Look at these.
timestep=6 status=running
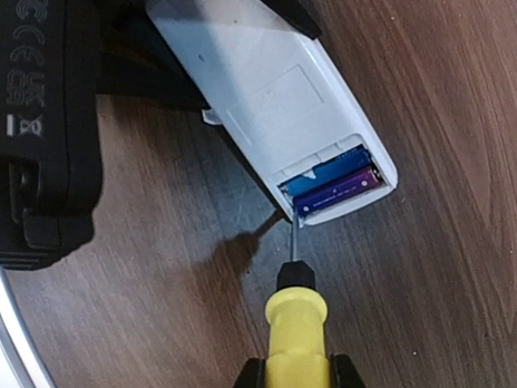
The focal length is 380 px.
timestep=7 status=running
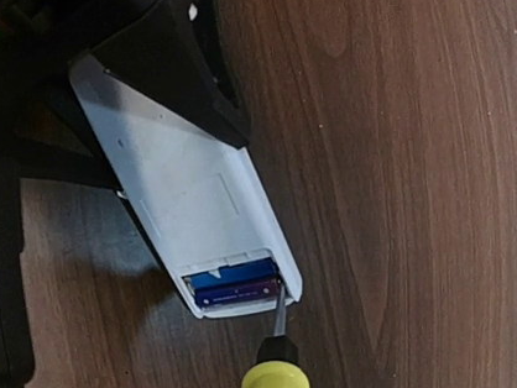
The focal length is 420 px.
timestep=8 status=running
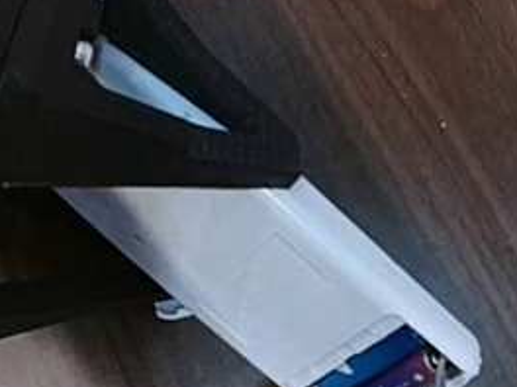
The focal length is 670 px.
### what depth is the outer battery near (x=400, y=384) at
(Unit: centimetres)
17.1 centimetres.

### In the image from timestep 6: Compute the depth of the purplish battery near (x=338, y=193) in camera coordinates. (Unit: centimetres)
16.2 centimetres.

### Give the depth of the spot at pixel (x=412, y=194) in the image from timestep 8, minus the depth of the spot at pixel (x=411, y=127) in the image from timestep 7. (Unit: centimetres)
-4.4 centimetres.

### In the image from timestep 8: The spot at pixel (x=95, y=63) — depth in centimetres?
14.9 centimetres.

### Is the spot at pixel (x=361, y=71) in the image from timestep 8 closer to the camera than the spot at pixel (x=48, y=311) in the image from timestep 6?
No.

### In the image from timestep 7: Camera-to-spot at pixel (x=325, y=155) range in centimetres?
23.0 centimetres.

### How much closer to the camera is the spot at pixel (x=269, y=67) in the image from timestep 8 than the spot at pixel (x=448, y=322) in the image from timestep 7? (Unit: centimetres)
5.4 centimetres.

